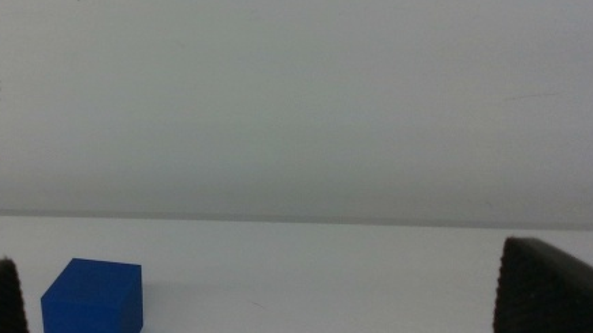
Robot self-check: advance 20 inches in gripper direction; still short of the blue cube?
no
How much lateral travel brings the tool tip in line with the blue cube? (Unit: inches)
left by 4.0 inches
